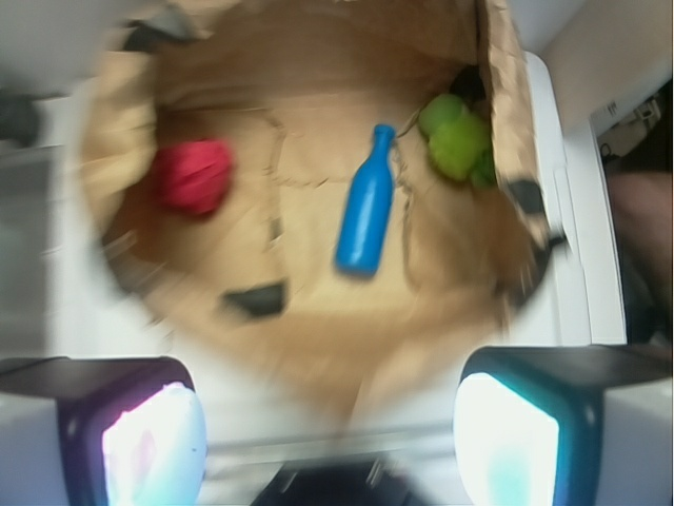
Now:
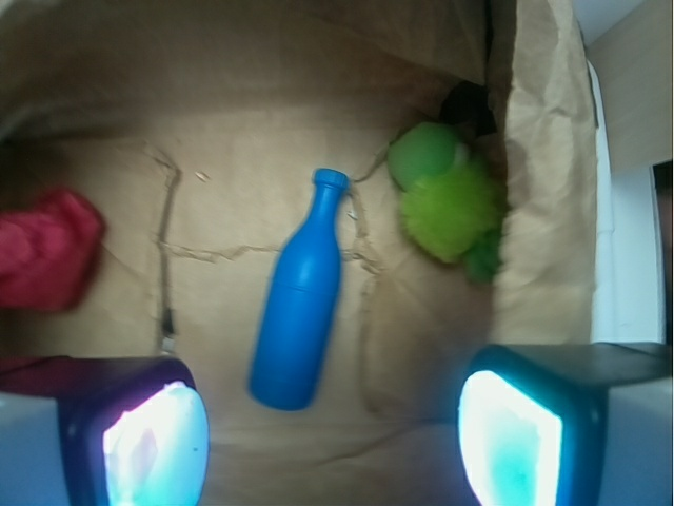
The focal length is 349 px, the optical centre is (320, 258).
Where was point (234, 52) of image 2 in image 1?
[326, 54]
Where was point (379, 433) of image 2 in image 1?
[420, 300]
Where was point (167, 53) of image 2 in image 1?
[287, 54]
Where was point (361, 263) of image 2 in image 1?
[403, 188]
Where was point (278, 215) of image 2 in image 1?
[348, 158]
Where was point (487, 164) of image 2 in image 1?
[480, 116]
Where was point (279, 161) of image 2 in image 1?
[348, 125]
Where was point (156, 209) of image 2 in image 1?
[269, 154]
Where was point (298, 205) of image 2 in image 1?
[361, 151]
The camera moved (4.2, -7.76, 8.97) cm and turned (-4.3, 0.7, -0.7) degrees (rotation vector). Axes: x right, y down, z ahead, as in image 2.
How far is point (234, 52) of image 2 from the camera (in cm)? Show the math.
Same point in image 1: (326, 54)
Lens distortion: too large to triangulate
Estimated depth ~ 15.1 cm
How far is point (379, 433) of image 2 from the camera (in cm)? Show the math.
Same point in image 1: (420, 300)
Lens distortion: small
With the camera's turn undone = (420, 300) rotated by (4.3, -0.7, 0.7) degrees = (414, 275)
Parallax in y = 275 - 433 = -158 px
Pixels from centre = 275 - 258 = 17 px
Depth = (focal length * move down - pixels from centre * move ahead) / parallax = (349 * (-7.76) - 17 * 8.97) / (-158) = (-2708.24 - 152.49) / (-158) = -2860.73 / (-158) = 18.1 cm
